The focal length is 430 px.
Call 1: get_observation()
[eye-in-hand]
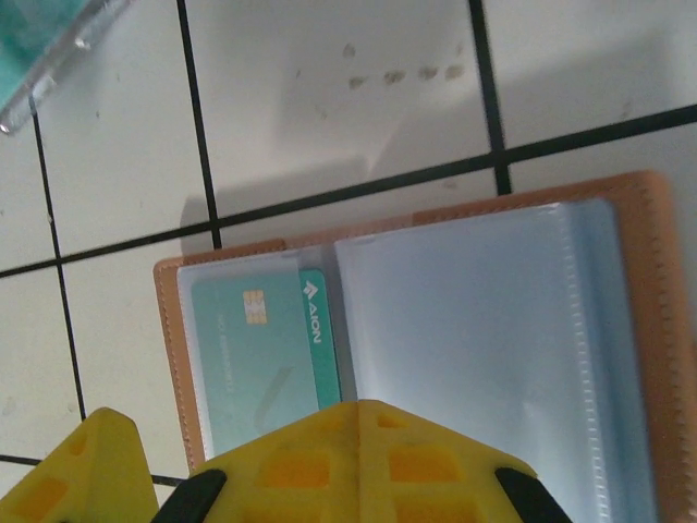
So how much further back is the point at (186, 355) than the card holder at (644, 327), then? 6.6 cm
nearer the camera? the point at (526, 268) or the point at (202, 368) the point at (526, 268)
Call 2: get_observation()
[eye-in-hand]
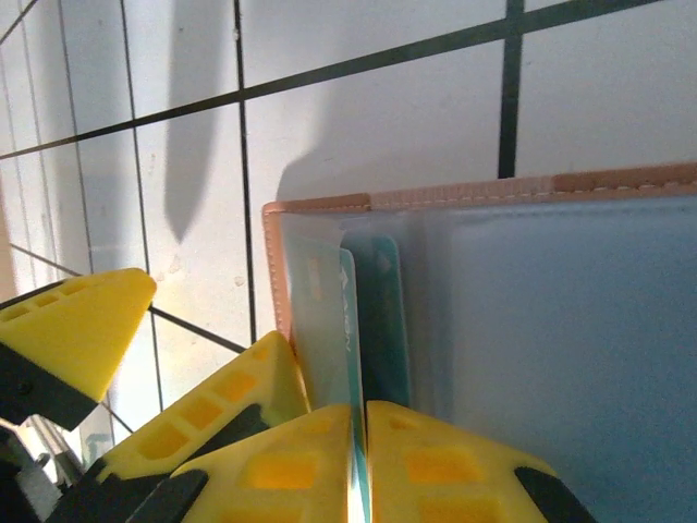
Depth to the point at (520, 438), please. 9.6 cm
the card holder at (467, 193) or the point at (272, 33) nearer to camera the card holder at (467, 193)
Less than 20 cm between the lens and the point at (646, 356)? yes
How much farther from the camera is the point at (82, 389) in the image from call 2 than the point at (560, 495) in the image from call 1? 8.7 cm
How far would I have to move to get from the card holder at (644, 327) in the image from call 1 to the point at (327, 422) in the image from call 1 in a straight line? 7.6 cm
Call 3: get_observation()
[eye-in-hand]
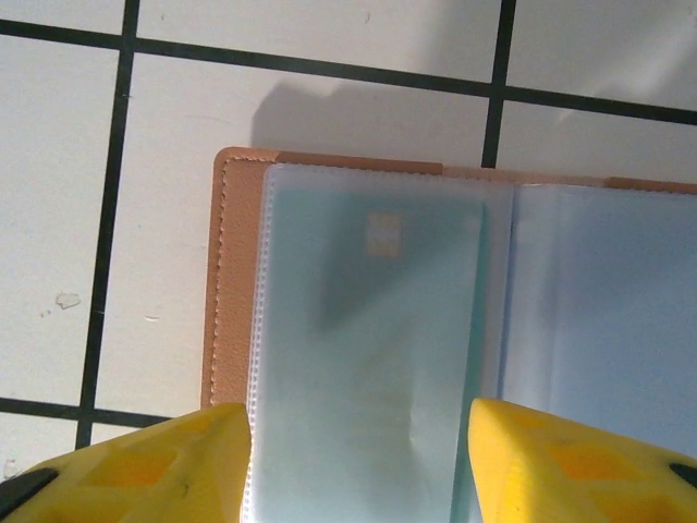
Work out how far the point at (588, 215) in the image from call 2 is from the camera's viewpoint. 7.9 cm
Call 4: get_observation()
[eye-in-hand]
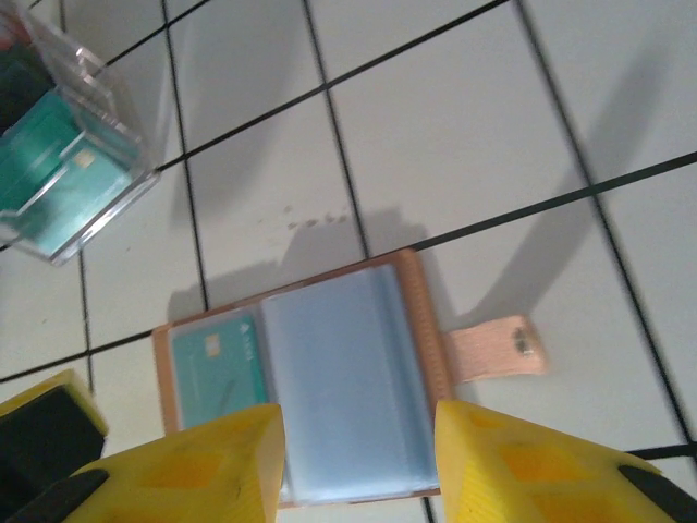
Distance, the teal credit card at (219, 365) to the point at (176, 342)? 3.4 cm
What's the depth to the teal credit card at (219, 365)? 22.5 cm
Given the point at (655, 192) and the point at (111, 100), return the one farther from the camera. the point at (111, 100)
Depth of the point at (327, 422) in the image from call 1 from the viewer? 8.0 cm
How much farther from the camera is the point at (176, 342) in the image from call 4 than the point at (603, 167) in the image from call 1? 14.0 cm
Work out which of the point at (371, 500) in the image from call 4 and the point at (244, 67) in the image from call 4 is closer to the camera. the point at (371, 500) in the image from call 4
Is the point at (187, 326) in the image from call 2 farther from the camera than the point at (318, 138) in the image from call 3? yes
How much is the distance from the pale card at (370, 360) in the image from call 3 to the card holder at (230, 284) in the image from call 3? 4.1 cm
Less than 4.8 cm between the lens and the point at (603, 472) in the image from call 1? no
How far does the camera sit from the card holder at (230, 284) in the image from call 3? 11.3 cm
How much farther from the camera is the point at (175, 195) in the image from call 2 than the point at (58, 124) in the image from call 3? 8.7 cm
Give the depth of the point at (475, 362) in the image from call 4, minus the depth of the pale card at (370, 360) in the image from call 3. 7.3 cm
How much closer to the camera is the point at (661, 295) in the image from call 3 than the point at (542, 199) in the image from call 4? 7.0 cm
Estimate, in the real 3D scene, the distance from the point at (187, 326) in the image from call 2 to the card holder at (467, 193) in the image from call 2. 16.2 cm
